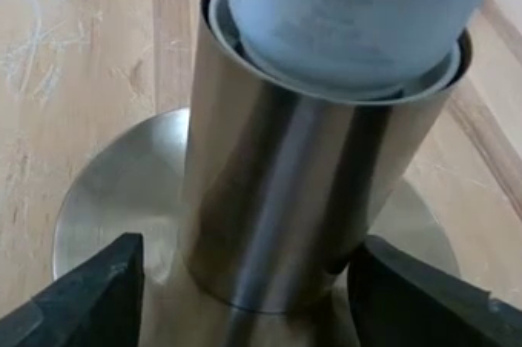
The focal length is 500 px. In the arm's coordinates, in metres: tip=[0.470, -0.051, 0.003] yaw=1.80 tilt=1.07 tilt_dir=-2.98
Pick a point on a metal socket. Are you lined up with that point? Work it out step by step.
Metal socket: pixel (301, 198)
Going straight down, the gripper lands at: (245, 269)
Gap right in the image ≈ 0.003 m
Gap up in the image ≈ -0.006 m, after correcting for the viewing angle (in raw pixels, the point is above the landing spot)
Image right, in the arm's axes = (cos(yaw), sin(yaw)) = (cos(1.80), sin(1.80)) = (-0.227, 0.974)
Image up, in the arm's axes = (-sin(yaw), cos(yaw)) = (-0.974, -0.227)
Move = gap right × image right + gap up × image up = 0.003 × (-0.227, 0.974) + (-0.006) × (-0.974, -0.227) = (0.005, 0.004) m
New position = tip + move = (0.470, -0.051) + (0.005, 0.004) = (0.475, -0.047) m
Length of the move = √(0.005² + 0.004²) = 0.006 m
Lined up (within 0.02 m)? 0.006 < 0.02, so yes
